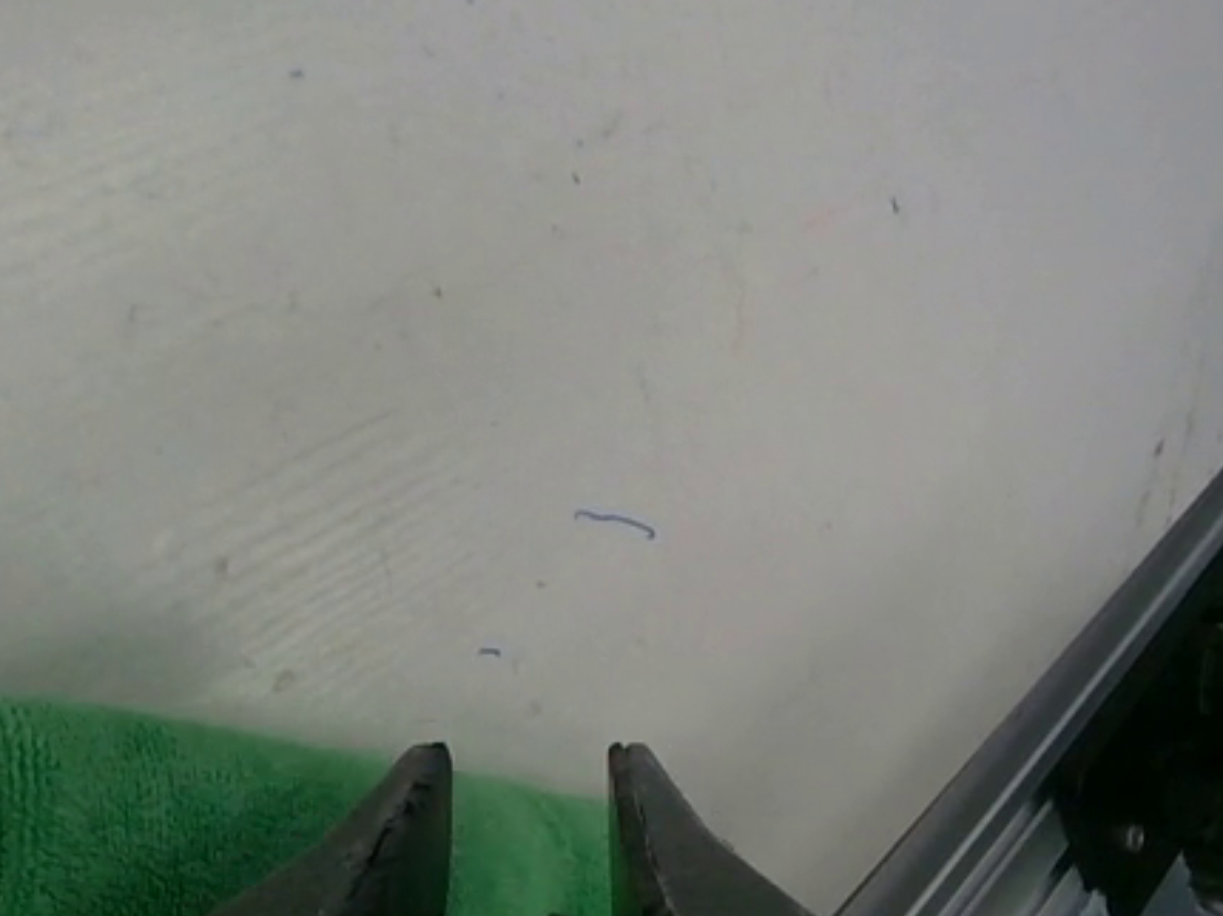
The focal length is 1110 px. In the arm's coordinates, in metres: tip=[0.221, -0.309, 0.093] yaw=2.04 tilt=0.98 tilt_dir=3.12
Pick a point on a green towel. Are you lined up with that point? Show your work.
Green towel: at (15, 849)
Spot straight below the gripper: (302, 693)
Offset right in the image ≈ -0.058 m
Offset up in the image ≈ -0.009 m
Image right, in the arm's axes = (cos(yaw), sin(yaw)) = (cos(2.04), sin(2.04)) = (-0.452, 0.892)
Image up, in the arm's axes = (-sin(yaw), cos(yaw)) = (-0.892, -0.452)
Move = offset right × image right + offset up × image up = -0.058 × (-0.452, 0.892) + (-0.009) × (-0.892, -0.452) = (0.034, -0.048) m
New position = tip + move = (0.221, -0.309) + (0.034, -0.048) = (0.255, -0.357) m
Length of the move = √(0.034² + (-0.048)²) = 0.059 m
Lined up (within 0.02 m)? 0.059 ≥ 0.02, so no
